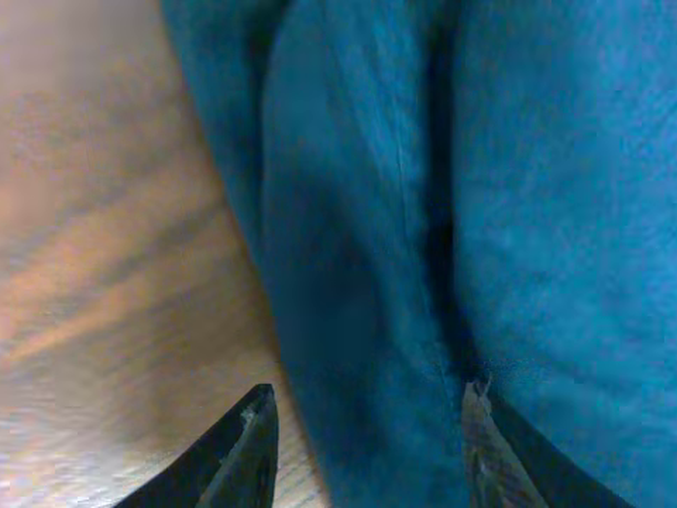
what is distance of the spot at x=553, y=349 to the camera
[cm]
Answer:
10.9cm.
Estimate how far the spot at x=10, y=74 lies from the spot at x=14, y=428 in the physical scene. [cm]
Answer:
11.2cm.
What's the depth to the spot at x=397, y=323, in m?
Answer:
0.126m.
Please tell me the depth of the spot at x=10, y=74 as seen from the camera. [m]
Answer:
0.156m.
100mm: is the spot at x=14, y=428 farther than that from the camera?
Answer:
Yes.
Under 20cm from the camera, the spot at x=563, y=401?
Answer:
Yes.
